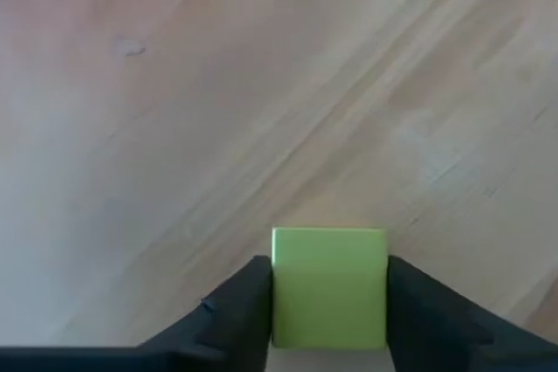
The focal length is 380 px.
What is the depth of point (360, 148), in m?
0.109
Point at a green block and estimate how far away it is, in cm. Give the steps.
Location: (329, 259)
Endpoints: (328, 347), (330, 228)
Size in pixels = sqrt((330 - 328)**2 + (347 - 228)**2) = 119 px
Actual size ~ 3.0 cm
Depth = focal length * actual size / size in pixels = 380 * 3.0 / 119 = 9.6 cm
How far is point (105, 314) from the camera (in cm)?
11.1
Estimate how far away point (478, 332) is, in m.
0.065
